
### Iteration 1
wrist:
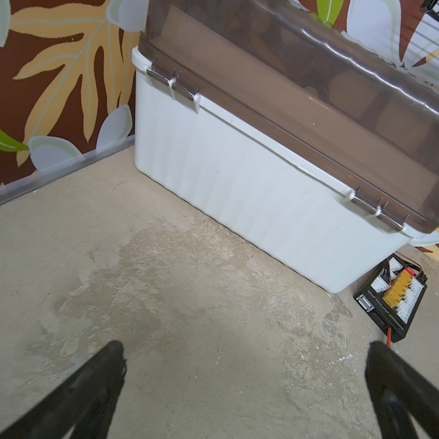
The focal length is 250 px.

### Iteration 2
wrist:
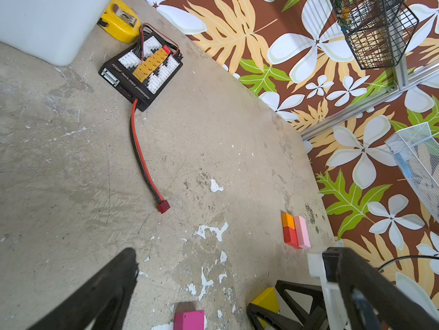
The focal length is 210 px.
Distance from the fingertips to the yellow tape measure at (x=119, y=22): three hundred thirty-three millimetres.
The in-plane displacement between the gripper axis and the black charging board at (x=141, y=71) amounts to one hundred twenty-nine millimetres to the left and forty-five millimetres up.
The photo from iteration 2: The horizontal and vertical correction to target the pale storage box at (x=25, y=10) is one hundred seventy millimetres to the left and one hundred four millimetres up.
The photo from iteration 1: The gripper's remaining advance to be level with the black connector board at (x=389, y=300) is one hundred eighty-four millimetres.
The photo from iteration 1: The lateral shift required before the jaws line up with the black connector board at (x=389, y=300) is one hundred ninety-seven millimetres to the right.
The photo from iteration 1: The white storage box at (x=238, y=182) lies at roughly two hundred sixty-six millimetres from the camera.
